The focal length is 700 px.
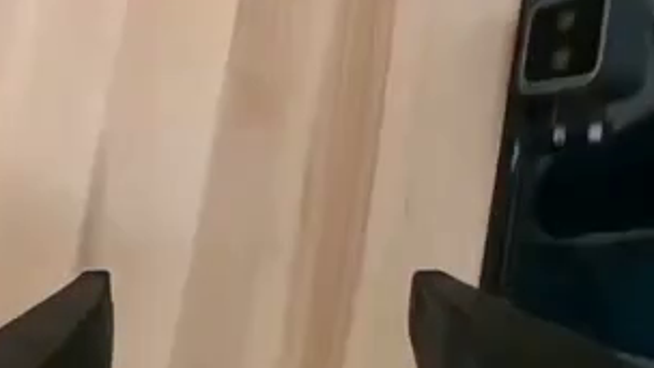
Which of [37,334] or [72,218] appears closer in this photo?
[37,334]

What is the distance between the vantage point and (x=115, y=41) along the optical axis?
273mm

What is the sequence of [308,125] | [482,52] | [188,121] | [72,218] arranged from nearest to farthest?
1. [72,218]
2. [188,121]
3. [308,125]
4. [482,52]

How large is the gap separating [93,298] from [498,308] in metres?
0.05

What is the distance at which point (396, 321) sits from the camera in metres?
0.33

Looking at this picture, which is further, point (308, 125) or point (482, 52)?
point (482, 52)

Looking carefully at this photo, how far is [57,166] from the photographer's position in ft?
0.86

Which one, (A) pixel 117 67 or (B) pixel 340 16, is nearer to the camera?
(A) pixel 117 67

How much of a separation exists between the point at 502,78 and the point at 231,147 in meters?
0.14

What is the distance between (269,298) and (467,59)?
0.15 m

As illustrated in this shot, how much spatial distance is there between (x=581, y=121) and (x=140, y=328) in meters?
0.21

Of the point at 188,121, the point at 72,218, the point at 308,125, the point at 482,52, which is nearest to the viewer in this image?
the point at 72,218

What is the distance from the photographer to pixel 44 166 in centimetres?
26.0

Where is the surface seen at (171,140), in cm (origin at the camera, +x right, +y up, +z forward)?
(-6.5, 1.8, 28.3)

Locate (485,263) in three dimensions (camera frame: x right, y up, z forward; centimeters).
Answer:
(7.2, -3.8, 34.8)

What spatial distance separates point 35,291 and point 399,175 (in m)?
0.17

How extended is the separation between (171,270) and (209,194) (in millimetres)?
35

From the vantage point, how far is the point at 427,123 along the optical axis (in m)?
0.34

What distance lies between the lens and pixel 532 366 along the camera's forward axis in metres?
0.08

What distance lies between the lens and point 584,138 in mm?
334

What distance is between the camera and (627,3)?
31.5 centimetres

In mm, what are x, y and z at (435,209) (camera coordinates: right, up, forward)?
(48, -12, 337)

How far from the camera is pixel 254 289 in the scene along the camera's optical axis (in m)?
0.30
